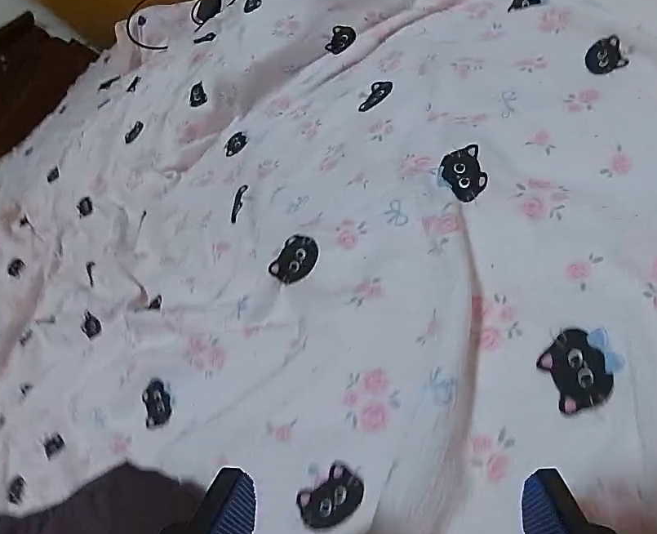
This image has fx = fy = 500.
Comparing the spot at pixel [92, 268] and the spot at pixel [512, 380], the smaller distance from the camera belongs to the spot at pixel [512, 380].
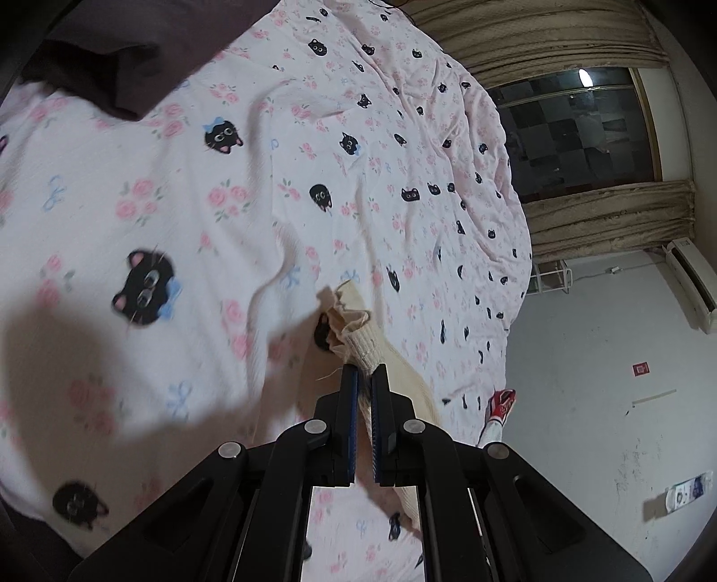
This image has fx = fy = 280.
Comparing the spot at pixel [365, 92] and the spot at pixel [432, 152], the smaller distance from the camera belongs to the spot at pixel [365, 92].
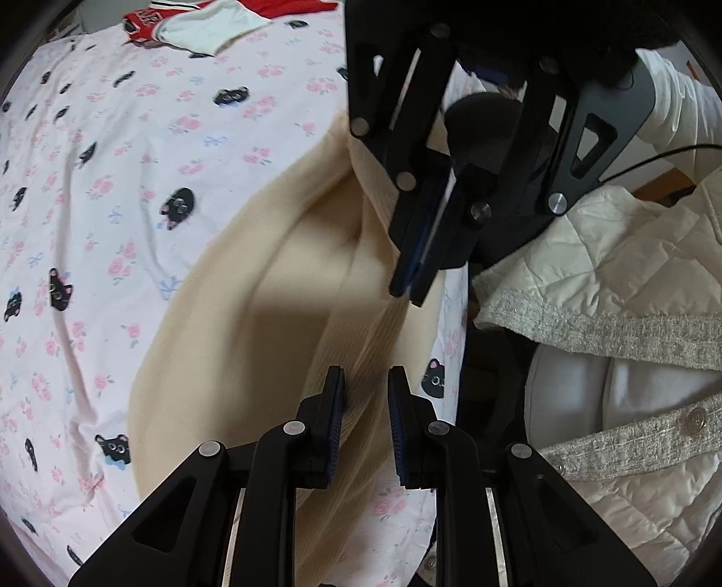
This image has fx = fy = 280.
Comparing the spot at pixel [255, 192] and the spot at pixel [435, 455], the smaller distance from the camera belongs to the spot at pixel [435, 455].
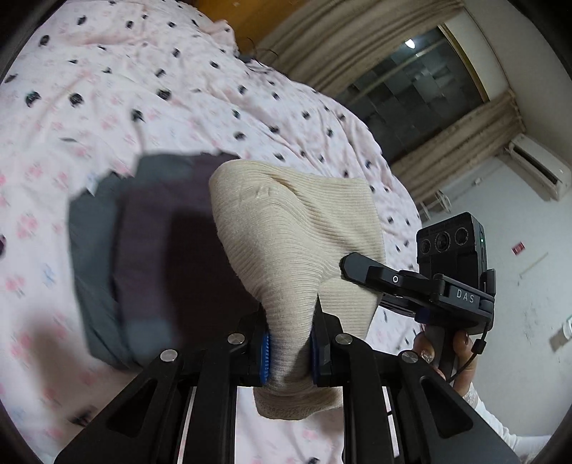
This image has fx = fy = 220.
Comparing the spot at pixel [445, 294] and the spot at pixel [270, 60], the smaller distance from the camera belongs to the spot at pixel [445, 294].
